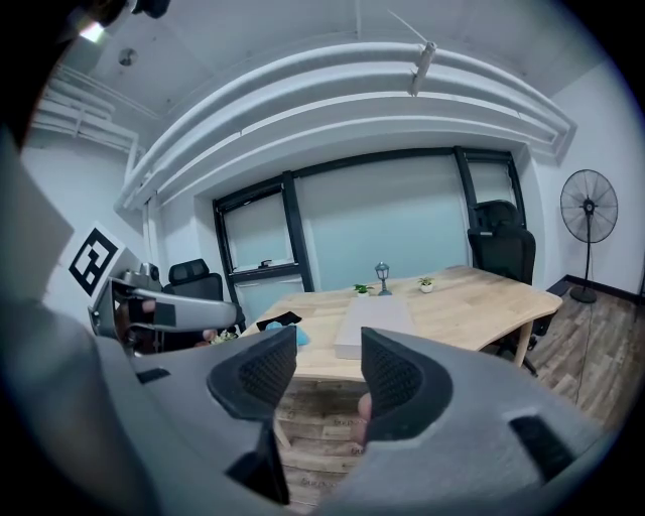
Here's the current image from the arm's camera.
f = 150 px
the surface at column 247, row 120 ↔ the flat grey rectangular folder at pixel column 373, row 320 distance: 1325mm
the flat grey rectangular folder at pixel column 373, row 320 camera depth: 470mm
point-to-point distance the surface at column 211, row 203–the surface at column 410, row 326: 1998mm
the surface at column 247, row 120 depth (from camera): 752mm
